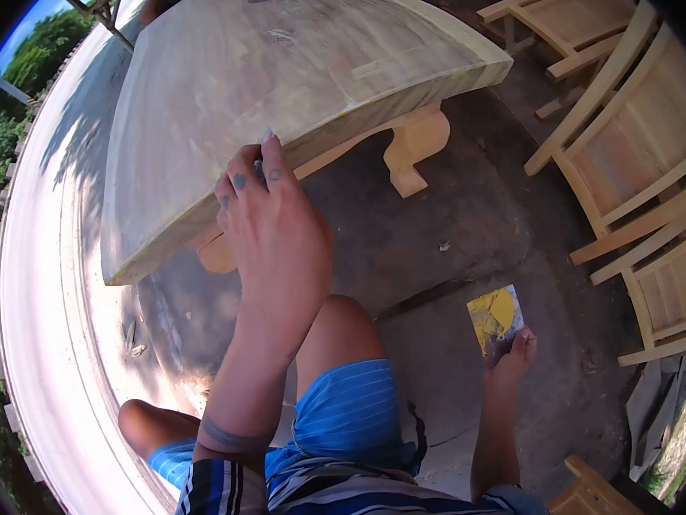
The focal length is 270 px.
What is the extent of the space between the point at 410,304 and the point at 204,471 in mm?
601

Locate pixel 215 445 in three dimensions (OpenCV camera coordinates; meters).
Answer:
(-0.124, 0.179, 0.184)

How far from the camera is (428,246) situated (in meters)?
0.680

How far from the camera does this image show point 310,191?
28.37 inches

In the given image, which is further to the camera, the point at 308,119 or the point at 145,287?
the point at 145,287

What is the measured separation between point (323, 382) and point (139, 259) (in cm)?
31.6

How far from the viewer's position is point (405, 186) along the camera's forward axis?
63.8 centimetres

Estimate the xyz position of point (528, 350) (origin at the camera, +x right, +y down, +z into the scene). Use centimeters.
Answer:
(27.9, 13.6, 30.7)

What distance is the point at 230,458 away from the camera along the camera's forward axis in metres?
0.184

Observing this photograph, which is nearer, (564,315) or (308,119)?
(308,119)

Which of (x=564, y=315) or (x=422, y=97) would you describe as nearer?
(x=422, y=97)

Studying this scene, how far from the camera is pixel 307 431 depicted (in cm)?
38.0

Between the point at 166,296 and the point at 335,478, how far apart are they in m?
0.822

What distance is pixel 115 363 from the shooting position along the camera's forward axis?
0.898m

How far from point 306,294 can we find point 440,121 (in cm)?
40.6

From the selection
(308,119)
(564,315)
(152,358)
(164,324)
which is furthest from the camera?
(152,358)

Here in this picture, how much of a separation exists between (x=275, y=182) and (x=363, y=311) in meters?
0.309

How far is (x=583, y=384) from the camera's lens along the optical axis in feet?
1.834

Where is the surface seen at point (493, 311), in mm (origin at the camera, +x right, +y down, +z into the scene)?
(227, 80, 345)

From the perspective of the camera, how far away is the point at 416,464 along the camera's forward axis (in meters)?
0.367

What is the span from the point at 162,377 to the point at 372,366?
104.1 centimetres

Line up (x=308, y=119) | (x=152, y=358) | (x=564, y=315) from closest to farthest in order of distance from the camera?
(x=308, y=119) < (x=564, y=315) < (x=152, y=358)

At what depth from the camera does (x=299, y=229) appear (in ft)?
0.540
